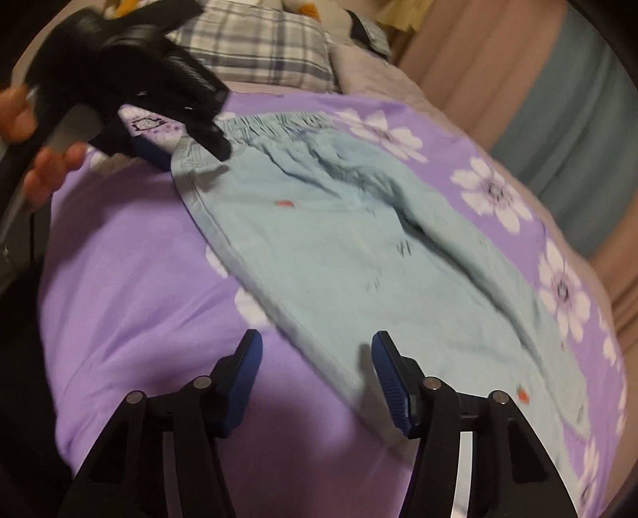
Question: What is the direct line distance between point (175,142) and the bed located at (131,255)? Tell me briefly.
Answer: About 162 millimeters, straight-line.

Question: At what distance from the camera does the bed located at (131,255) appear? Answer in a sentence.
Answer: It's about 110 millimeters away.

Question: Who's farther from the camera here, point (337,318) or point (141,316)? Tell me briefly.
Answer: Probably point (337,318).

